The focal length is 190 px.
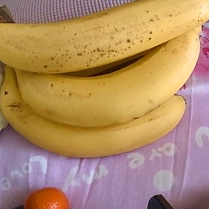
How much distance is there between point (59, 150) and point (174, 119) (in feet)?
0.351

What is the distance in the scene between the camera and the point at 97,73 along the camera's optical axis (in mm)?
146

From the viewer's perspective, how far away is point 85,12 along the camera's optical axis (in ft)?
0.975

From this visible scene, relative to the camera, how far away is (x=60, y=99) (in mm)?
128

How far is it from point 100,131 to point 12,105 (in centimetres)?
7.7

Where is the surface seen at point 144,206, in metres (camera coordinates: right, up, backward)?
(0.037, -0.081, -0.136)

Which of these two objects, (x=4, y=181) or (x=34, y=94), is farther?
(x=4, y=181)

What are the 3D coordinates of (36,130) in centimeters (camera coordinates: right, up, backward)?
(-5.6, -2.1, -14.8)

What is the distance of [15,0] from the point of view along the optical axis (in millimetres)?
362

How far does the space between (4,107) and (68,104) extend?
2.49 inches

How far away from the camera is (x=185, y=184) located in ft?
0.459

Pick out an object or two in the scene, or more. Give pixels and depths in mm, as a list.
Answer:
- small round tangerine (47, 206): 119 mm

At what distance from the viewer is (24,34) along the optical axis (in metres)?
0.107

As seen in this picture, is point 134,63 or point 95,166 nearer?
point 134,63

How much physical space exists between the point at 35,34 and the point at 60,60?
24 mm

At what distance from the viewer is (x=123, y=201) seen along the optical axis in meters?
0.141

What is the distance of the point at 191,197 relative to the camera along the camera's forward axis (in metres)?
0.133

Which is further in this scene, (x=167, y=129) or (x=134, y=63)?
(x=167, y=129)
